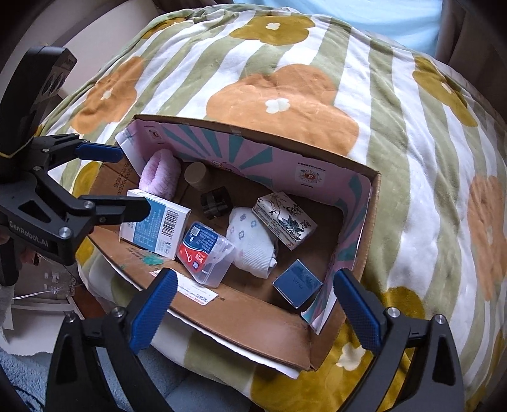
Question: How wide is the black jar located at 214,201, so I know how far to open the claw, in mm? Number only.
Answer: 36

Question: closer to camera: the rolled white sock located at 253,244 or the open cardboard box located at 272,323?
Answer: open cardboard box

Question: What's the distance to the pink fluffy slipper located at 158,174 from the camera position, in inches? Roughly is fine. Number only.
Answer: 9

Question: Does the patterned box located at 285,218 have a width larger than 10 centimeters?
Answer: no

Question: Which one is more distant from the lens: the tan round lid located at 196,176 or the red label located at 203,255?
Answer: tan round lid

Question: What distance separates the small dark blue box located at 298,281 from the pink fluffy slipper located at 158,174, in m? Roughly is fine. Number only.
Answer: 0.21

